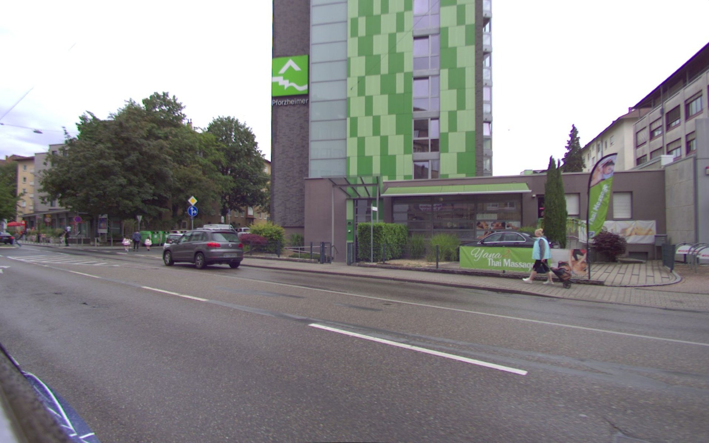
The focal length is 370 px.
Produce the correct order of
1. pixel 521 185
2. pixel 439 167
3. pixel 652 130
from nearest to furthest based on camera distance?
pixel 521 185 → pixel 439 167 → pixel 652 130

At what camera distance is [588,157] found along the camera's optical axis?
2856 inches

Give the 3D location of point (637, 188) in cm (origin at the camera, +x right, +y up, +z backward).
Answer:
(1372, 145, -1752)

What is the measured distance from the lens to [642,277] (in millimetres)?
12039

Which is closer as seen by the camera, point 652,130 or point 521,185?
point 521,185

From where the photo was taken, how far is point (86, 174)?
114 ft

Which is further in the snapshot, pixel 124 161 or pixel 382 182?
pixel 124 161

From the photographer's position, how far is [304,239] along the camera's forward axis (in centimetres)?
2467

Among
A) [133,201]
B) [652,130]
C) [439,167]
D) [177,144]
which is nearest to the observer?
[439,167]

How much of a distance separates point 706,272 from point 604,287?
211 inches

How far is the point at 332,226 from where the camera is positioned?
80.0ft

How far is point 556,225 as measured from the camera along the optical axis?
1661 centimetres

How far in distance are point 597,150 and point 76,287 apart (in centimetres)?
7741

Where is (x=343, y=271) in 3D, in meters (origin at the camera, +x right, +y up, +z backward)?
(-0.20, -2.03, -15.06)

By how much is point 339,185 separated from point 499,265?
13.7 meters

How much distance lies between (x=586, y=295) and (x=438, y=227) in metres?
11.5

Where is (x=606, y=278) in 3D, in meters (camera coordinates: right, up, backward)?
(8.18, -1.80, -11.71)

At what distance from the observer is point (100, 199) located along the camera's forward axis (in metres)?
36.6

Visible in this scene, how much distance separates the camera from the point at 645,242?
17307 mm

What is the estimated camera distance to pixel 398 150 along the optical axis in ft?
77.3

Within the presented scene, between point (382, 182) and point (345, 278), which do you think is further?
point (382, 182)

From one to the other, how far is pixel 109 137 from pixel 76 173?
21.6 ft

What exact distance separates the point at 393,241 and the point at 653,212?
12.1 metres
